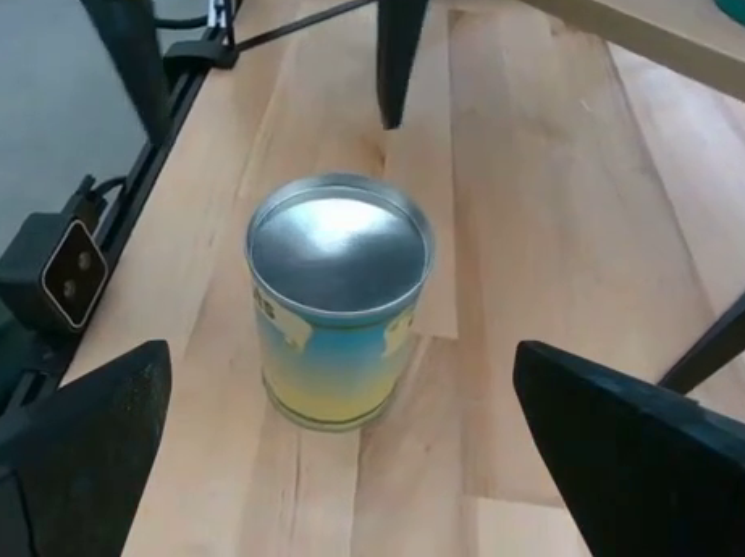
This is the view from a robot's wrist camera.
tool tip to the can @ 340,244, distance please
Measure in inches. ~3.3 in.
